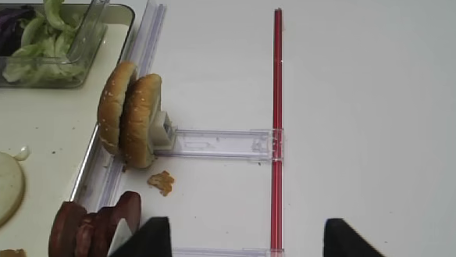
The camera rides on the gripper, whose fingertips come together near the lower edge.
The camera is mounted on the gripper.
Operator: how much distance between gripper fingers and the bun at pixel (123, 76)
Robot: 0.25 m
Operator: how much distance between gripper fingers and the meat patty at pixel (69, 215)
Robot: 0.22 m
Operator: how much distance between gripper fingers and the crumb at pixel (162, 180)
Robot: 0.27 m
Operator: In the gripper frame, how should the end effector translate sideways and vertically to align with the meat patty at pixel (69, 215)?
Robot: 0.13 m left, then 0.08 m down
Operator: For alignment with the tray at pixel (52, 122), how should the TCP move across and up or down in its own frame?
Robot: 0.21 m left, then 0.06 m down
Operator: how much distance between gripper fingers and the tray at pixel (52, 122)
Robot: 0.37 m
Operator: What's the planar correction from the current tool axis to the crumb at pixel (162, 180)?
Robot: 0.08 m left, then 0.10 m down
